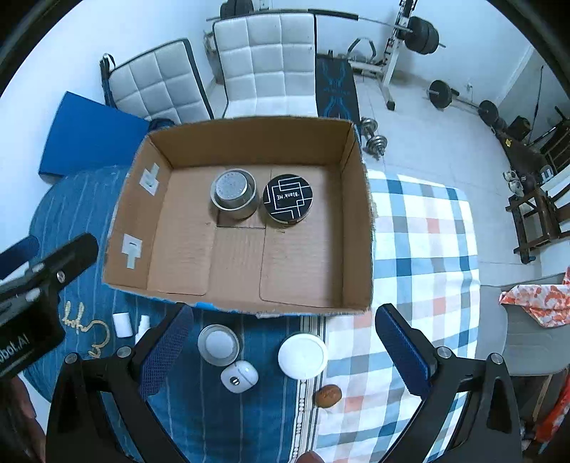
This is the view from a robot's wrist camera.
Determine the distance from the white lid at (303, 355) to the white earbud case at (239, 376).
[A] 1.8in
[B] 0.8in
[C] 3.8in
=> C
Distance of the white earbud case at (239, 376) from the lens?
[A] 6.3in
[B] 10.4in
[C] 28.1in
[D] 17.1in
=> B
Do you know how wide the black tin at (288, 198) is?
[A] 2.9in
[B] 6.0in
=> A
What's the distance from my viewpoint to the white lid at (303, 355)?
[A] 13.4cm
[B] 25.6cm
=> B
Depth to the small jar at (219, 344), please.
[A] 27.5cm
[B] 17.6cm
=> A
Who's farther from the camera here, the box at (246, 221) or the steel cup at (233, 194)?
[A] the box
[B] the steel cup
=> A
